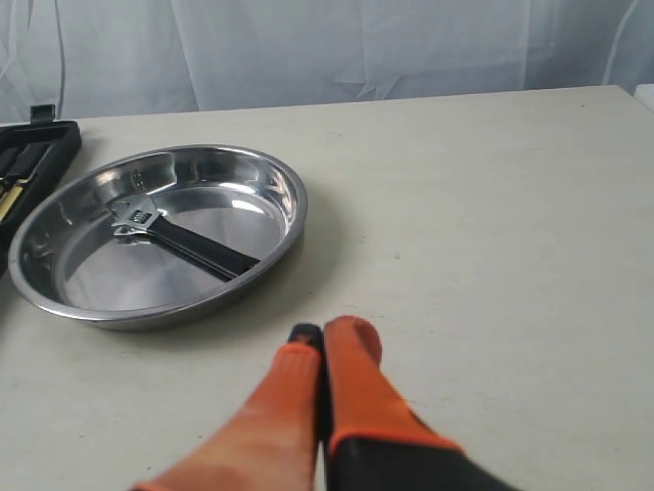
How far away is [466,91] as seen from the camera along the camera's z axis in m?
0.747

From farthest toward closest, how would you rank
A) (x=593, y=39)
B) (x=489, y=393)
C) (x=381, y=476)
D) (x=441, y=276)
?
(x=593, y=39), (x=441, y=276), (x=489, y=393), (x=381, y=476)

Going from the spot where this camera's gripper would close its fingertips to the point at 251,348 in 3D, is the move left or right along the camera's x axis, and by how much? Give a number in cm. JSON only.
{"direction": "left", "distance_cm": 5.0}

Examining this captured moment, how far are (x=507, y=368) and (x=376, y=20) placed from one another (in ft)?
1.702

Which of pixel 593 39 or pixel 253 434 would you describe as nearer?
pixel 253 434

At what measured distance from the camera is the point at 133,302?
395mm

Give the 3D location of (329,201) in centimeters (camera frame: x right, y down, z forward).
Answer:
(0.4, -2.2, 48.6)

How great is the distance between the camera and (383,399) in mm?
83

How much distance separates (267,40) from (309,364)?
673mm

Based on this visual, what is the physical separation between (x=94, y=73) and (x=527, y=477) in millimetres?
737

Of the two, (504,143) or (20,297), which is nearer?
(20,297)

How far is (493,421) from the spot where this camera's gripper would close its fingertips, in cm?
21.0

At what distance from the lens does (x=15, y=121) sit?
0.785 meters

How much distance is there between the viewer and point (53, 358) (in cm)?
35.1

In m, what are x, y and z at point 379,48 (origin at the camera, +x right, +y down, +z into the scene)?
(0.076, -0.245, 0.707)

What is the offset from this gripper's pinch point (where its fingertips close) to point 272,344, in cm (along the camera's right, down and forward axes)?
(-3.6, 5.1, 22.7)

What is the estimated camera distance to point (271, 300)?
38.2 cm

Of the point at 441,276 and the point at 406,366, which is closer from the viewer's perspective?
the point at 406,366

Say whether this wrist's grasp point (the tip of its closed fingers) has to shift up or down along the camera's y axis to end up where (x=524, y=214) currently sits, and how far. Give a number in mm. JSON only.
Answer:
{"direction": "up", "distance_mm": 40}

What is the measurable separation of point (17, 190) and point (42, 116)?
0.169m

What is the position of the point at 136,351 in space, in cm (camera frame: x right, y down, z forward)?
(-13.1, 8.8, 35.0)

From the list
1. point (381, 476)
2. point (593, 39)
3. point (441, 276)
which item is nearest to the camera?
point (381, 476)

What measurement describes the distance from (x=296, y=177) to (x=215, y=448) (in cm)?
38.9

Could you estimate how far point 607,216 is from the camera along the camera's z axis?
434mm

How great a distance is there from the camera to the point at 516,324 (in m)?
0.345

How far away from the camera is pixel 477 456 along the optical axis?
0.897 ft

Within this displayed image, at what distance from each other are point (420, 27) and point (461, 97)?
11.7cm
